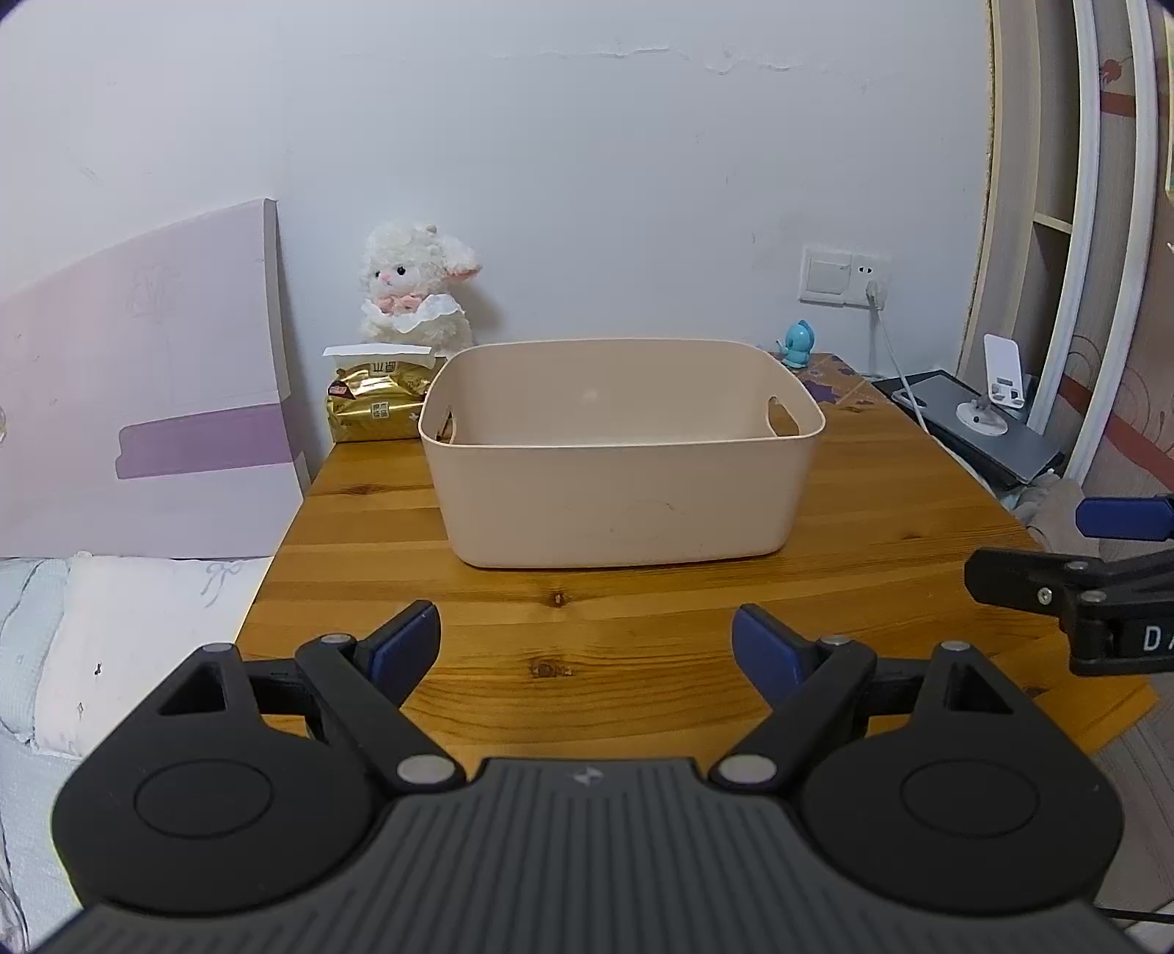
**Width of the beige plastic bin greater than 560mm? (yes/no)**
no

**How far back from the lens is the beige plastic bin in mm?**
338

